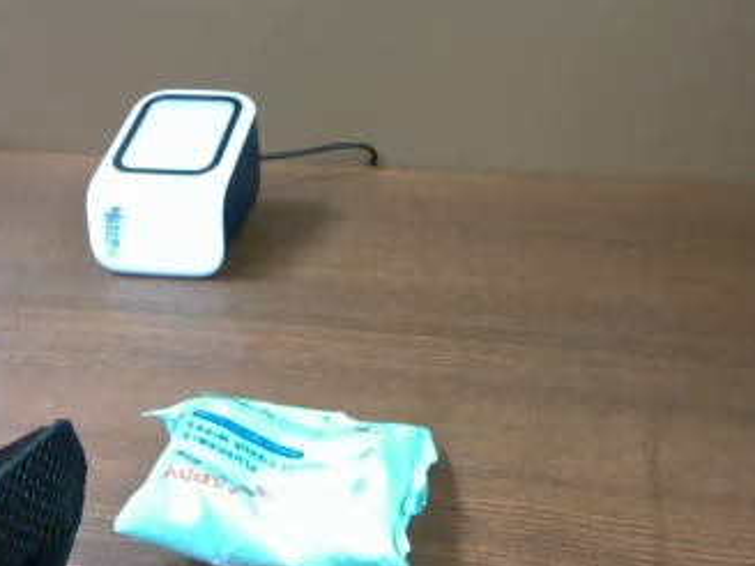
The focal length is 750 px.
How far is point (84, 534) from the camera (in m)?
0.302
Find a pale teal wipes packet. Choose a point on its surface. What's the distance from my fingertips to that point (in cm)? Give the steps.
Where the fingertips would meet: at (442, 464), depth ≈ 9.5 cm
Pale teal wipes packet: at (284, 484), depth ≈ 28.9 cm
Ahead = object depth - fingertip depth = 28.9 - 9.5 = 19.4 cm
Right of the fingertips ≈ -6.2 cm
Down from the fingertips ≈ 7.9 cm
Distance = √(ahead² + right² + down²) = √(19.4² + (-6.2)² + 7.9²) = 21.8 cm
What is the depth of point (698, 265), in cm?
49.6
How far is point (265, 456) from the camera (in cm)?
29.8
